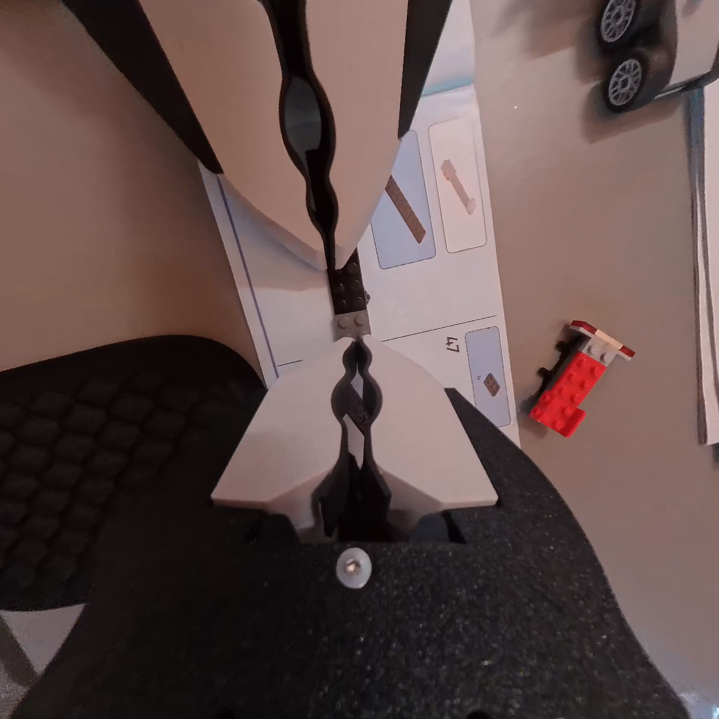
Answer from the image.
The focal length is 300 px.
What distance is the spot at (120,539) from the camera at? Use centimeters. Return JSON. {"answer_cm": 14.7}
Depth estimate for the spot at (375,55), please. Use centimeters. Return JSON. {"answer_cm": 8.1}
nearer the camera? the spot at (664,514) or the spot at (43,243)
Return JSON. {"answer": "spot at (43,243)"}
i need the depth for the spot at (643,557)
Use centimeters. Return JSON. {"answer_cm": 18.5}
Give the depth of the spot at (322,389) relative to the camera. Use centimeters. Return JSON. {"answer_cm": 9.5}
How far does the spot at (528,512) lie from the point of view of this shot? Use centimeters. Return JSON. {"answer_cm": 6.3}
